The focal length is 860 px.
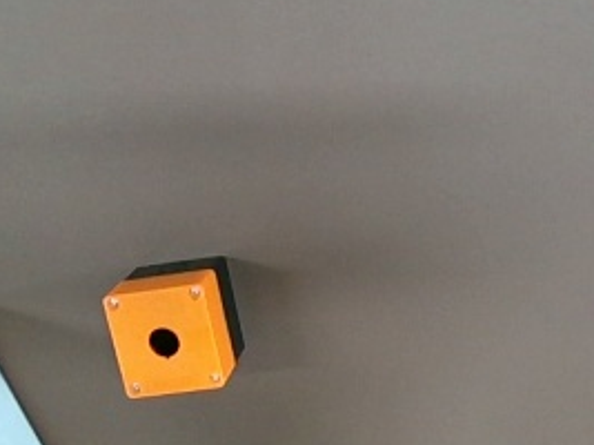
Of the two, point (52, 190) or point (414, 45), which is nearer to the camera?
point (414, 45)

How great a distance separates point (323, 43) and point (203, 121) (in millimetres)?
106

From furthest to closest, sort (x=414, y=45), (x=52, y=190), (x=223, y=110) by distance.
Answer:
(x=52, y=190) > (x=223, y=110) > (x=414, y=45)

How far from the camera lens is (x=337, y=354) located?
2.215ft

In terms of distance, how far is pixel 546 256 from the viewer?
2.042 feet

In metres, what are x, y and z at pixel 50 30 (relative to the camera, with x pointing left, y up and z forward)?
(0.174, 0.139, 0.641)

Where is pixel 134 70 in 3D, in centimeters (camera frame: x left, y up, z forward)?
(11.5, 11.0, 63.8)

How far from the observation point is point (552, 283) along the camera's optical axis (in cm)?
62.7

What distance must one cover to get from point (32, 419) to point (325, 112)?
35.1cm

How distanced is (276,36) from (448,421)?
1.060 ft

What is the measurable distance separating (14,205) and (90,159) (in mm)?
72

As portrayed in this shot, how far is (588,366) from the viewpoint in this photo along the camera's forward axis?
641 mm

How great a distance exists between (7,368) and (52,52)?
25.7 cm

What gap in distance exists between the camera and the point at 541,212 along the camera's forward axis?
2.011 feet

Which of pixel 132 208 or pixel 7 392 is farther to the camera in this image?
pixel 7 392

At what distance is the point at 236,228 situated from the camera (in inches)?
25.93

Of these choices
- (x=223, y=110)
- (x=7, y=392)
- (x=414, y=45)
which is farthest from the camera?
(x=7, y=392)

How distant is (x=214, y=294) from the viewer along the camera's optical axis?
2.062ft

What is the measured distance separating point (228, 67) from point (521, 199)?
0.761 feet

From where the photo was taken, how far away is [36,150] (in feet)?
2.195

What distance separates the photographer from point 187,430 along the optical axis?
2.351 feet

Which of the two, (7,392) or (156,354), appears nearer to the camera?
(156,354)

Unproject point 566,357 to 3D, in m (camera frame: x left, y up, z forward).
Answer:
(-0.206, -0.103, 0.642)
